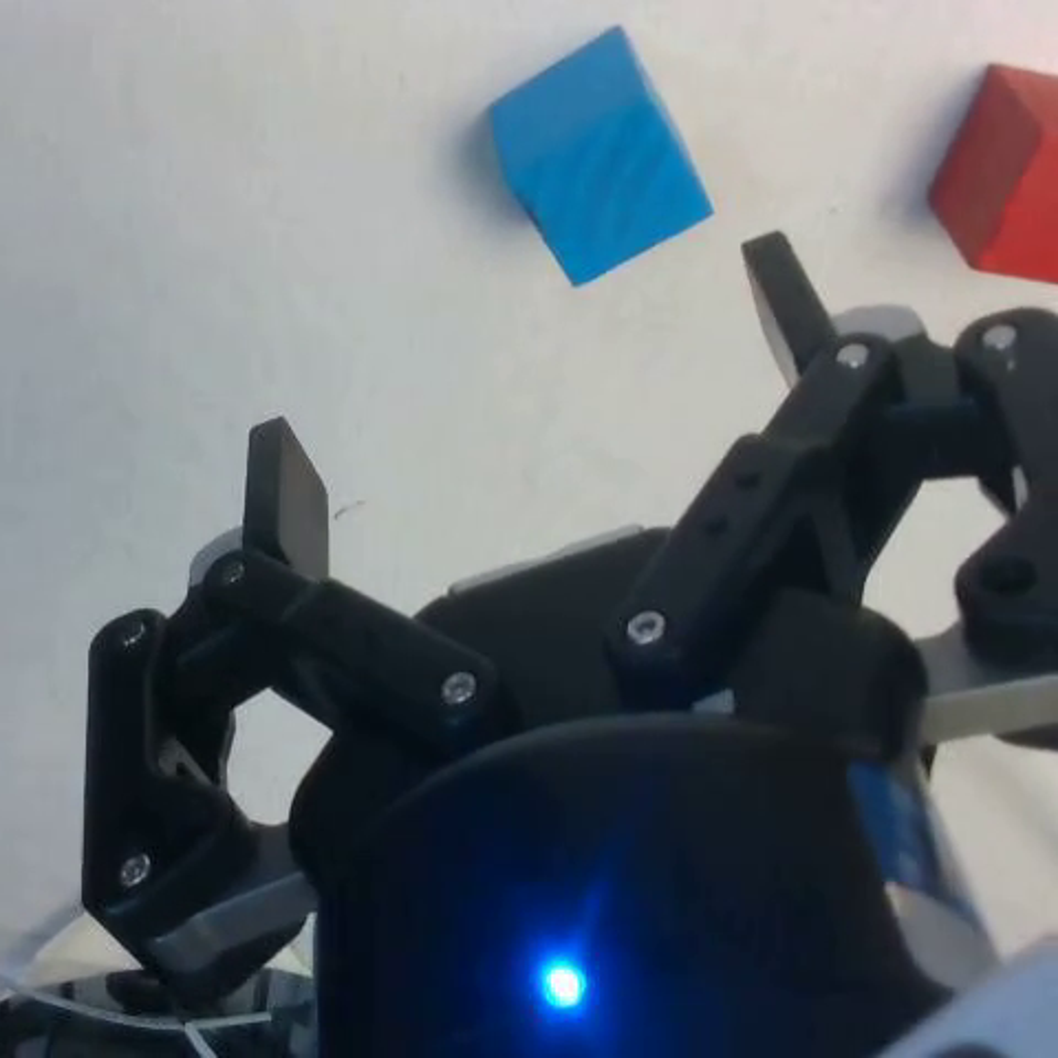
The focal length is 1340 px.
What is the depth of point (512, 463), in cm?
55.3
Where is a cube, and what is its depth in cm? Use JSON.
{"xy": [602, 157], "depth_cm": 40.8}
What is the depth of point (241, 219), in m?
0.479
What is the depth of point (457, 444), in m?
0.546
